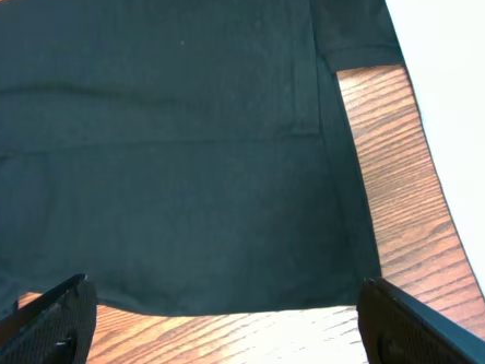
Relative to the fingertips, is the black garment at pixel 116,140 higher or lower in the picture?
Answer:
Higher
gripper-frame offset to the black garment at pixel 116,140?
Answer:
Left by 10 centimeters, then down by 4 centimeters, then forward by 23 centimeters
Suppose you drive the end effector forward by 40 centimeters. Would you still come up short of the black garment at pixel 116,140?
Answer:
No
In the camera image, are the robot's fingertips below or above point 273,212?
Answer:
Below
